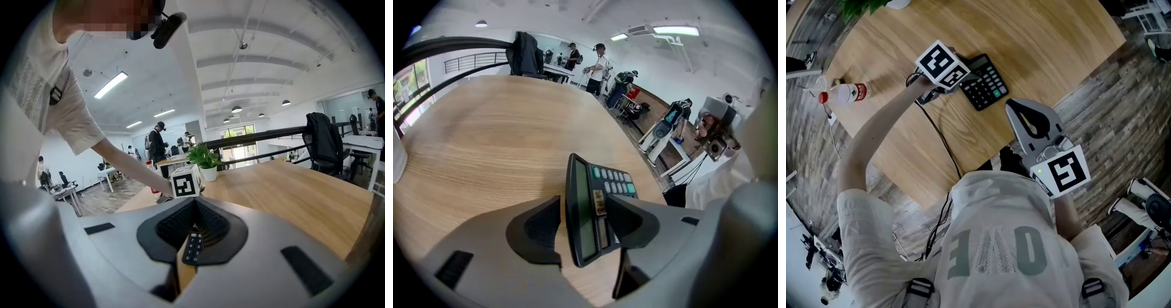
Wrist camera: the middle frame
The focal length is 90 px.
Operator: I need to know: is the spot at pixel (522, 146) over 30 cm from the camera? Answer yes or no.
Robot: No
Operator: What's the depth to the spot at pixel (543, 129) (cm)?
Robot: Approximately 19.0 cm.
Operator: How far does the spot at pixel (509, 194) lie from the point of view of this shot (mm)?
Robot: The spot at pixel (509, 194) sits about 92 mm away.
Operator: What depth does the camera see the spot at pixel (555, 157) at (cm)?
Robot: Maybe 15.8 cm.
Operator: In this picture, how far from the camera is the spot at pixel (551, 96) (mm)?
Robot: 318 mm, roughly.
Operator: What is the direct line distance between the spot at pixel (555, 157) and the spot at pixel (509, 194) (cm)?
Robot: About 9.1 cm, straight-line.
